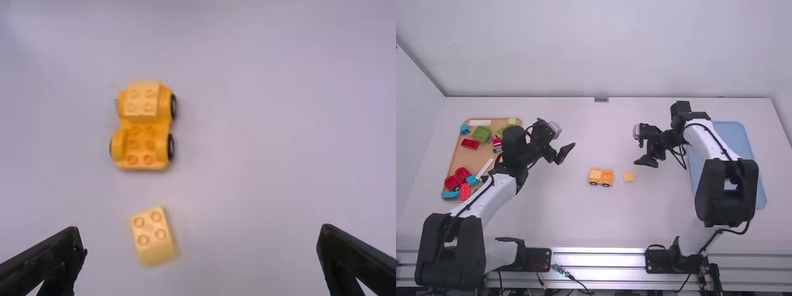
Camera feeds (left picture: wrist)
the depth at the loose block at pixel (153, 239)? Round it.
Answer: Its depth is about 22 centimetres.
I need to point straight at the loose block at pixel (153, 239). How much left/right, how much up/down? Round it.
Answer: It needs 4 centimetres left and 9 centimetres down.
